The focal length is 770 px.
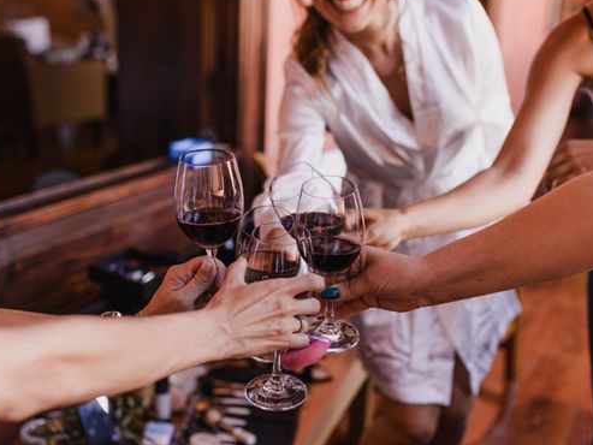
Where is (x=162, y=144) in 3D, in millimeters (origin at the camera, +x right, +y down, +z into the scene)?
(-500, -291, 2867)

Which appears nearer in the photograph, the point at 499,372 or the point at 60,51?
the point at 499,372

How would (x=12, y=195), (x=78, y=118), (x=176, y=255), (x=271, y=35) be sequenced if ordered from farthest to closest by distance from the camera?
(x=78, y=118), (x=12, y=195), (x=271, y=35), (x=176, y=255)

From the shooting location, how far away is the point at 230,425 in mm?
1791

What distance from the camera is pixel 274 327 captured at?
918mm

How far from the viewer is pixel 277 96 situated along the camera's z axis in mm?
2689

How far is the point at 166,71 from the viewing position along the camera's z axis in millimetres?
2772

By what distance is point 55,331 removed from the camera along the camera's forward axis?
75cm

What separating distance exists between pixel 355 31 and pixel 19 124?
15.9 ft

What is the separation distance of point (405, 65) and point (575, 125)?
4888 millimetres

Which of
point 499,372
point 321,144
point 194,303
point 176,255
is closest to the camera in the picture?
point 194,303

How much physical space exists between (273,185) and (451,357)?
700 millimetres

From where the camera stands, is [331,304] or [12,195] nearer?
[331,304]

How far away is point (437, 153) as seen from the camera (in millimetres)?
1733

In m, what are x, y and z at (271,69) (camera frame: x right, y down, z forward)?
(-0.09, -0.52, 2.60)

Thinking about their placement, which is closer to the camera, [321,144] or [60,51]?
[321,144]

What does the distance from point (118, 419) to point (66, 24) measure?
25.4 ft

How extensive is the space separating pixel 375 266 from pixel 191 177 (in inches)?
13.0

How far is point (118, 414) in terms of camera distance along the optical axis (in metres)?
1.73

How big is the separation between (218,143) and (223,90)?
174mm

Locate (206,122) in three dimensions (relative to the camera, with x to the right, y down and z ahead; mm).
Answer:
(-317, -353, 2686)

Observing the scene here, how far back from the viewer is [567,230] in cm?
109

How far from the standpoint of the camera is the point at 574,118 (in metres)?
6.27
